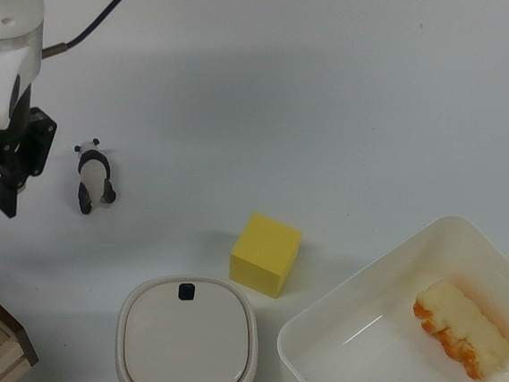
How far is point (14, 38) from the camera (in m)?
0.562
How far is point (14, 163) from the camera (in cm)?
69.4
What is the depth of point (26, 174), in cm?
73.4
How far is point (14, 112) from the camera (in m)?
0.621
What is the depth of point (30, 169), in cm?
72.7
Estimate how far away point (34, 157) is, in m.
0.719
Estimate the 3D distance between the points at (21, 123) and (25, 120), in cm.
0.4
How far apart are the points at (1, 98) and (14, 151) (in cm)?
13.4
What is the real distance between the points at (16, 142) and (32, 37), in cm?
13.4
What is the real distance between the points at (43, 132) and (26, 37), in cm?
14.6
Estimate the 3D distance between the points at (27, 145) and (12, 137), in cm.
8.4
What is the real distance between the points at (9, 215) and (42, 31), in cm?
21.8
